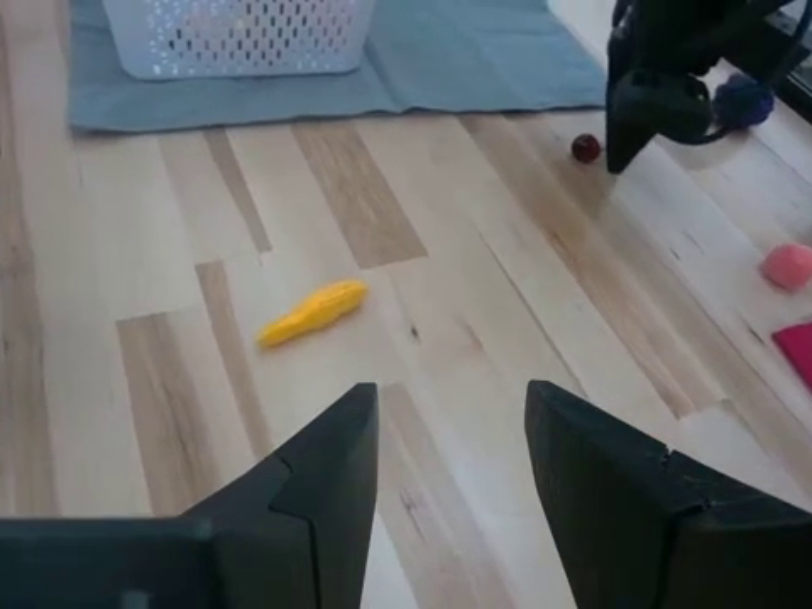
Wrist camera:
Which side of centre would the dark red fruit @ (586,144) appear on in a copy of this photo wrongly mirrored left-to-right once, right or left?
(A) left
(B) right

A

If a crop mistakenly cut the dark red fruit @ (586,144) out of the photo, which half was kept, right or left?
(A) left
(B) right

A

